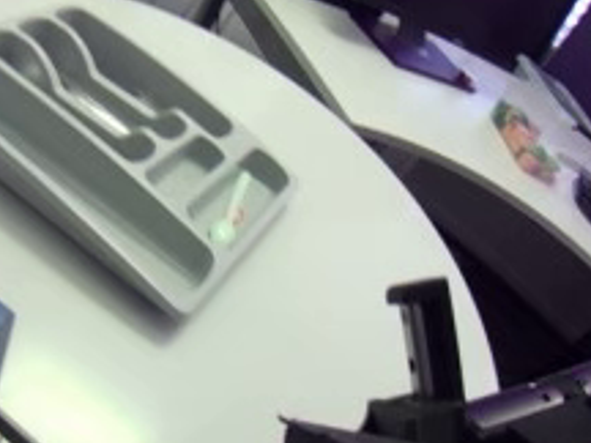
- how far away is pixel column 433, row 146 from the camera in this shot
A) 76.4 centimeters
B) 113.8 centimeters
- B
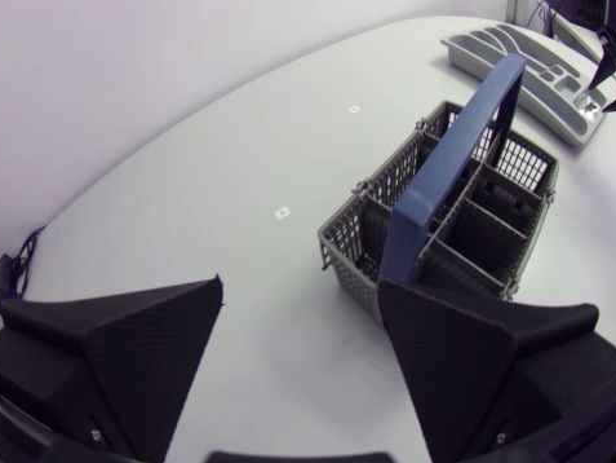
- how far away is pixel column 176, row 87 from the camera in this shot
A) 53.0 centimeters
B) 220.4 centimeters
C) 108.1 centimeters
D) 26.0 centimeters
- A
